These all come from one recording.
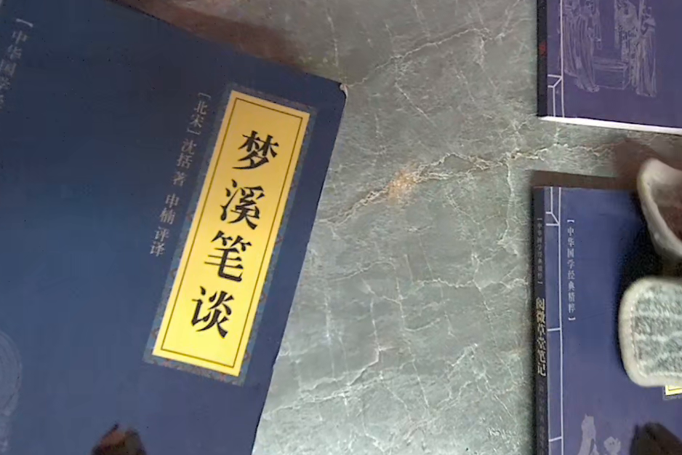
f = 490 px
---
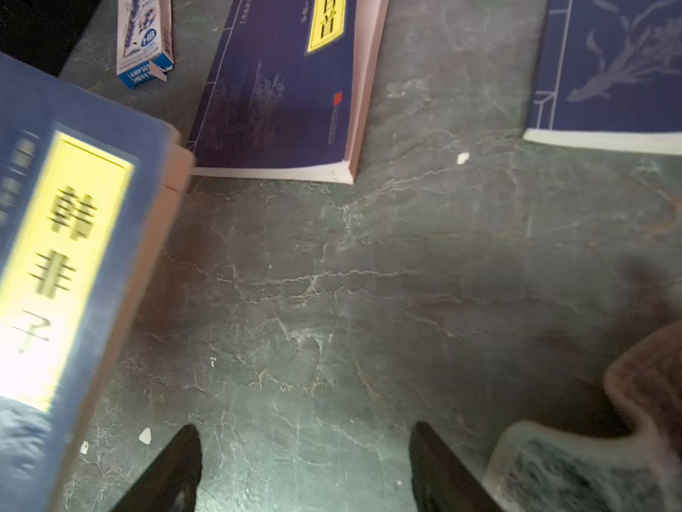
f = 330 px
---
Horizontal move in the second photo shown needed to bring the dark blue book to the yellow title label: left.
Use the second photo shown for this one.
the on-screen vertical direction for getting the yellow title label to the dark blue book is up
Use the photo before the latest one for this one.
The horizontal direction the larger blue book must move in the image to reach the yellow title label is left.
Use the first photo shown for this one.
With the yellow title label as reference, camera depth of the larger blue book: farther.
